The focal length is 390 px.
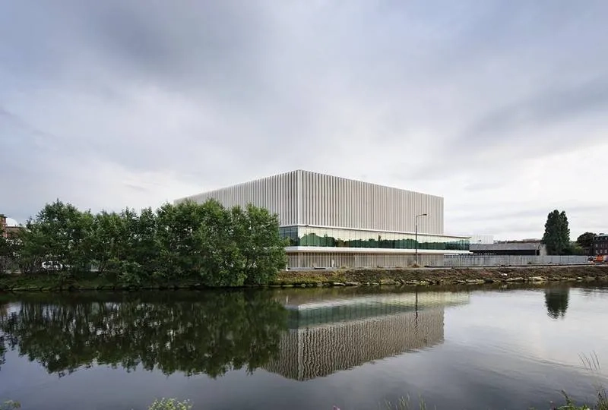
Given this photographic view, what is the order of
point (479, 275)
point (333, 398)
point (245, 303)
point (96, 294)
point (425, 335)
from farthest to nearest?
point (479, 275) → point (96, 294) → point (245, 303) → point (425, 335) → point (333, 398)

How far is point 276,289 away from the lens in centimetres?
5394

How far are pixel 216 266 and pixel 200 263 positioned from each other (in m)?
2.29

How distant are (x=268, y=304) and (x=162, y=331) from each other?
14.0 m

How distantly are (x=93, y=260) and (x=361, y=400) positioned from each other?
52.5 metres

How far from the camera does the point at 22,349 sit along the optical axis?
21.4m

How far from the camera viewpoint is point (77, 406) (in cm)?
1332

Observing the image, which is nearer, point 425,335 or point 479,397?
point 479,397

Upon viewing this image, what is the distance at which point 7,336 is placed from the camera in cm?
2450

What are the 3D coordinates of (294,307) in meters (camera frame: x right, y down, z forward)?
(-0.89, 9.56, 36.28)

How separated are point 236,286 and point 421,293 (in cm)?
2579

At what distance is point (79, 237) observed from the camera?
55.7m

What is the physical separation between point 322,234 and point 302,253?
5877mm

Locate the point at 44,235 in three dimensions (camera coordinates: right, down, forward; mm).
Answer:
(-35813, 4247, 53531)

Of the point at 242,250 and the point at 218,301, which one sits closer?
the point at 218,301

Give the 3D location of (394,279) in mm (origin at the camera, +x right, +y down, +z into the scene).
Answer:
(15275, 12463, 65250)

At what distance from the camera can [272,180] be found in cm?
7919

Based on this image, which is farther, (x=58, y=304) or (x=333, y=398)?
(x=58, y=304)

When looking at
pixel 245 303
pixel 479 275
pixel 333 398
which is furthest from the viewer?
pixel 479 275

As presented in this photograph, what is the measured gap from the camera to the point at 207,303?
1535 inches

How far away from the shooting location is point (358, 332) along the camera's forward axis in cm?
2470

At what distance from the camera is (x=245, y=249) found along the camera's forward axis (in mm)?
55219

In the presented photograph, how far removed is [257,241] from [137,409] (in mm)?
43772
